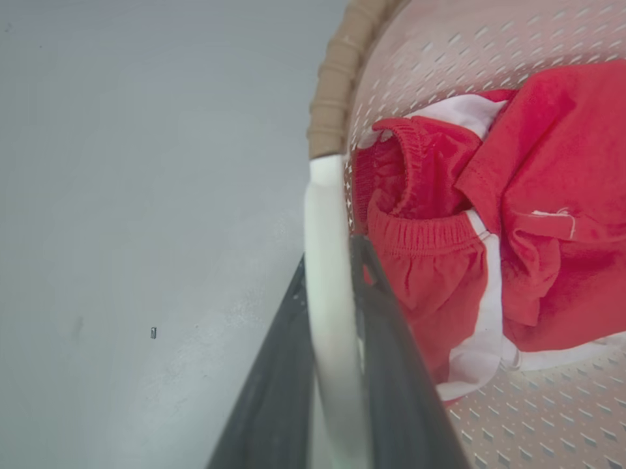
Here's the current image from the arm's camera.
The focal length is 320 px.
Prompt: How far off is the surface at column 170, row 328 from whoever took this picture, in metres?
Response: 0.32

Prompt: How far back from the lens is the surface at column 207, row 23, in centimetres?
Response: 33

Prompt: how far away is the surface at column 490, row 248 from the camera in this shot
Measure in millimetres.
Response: 179

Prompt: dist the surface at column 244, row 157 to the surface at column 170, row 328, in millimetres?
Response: 180

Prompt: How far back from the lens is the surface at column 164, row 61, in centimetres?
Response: 33

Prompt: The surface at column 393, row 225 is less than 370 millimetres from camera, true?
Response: yes

